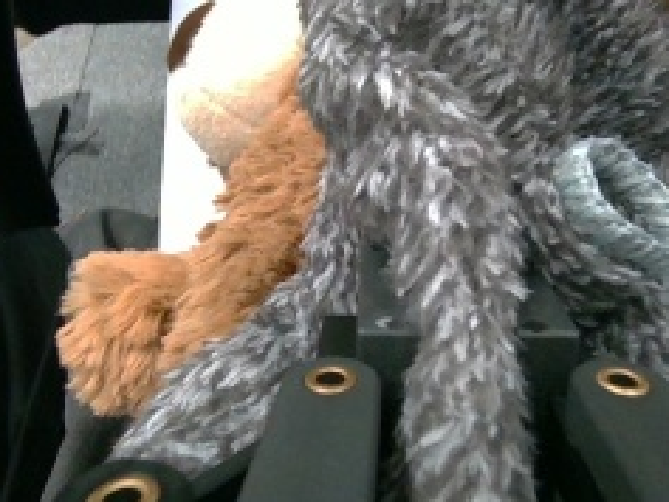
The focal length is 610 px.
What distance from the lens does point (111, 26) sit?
5.400ft

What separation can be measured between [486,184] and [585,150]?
0.029 m

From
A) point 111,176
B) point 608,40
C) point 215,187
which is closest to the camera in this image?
point 608,40

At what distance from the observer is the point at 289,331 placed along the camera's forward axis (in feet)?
0.313

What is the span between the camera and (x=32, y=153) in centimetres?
49.8

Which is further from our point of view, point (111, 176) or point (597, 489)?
point (111, 176)

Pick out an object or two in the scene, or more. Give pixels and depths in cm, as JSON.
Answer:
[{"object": "grey garment", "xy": [458, 365], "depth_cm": 7.0}, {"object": "ribbed hem", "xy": [661, 266], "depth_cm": 9.2}]

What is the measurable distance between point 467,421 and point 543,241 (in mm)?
35

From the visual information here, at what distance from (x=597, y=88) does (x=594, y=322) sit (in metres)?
0.044

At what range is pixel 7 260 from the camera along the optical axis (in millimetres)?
376

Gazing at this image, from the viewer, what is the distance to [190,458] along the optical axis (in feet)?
0.268

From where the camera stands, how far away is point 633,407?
64 millimetres

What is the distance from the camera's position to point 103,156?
1.345 m

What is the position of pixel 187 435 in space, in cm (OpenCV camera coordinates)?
(-2.0, 2.5, 8.4)

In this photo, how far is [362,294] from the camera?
8.4cm

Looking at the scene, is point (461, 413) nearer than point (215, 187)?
Yes

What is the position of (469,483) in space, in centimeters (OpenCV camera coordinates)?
(1.4, 2.4, 6.3)
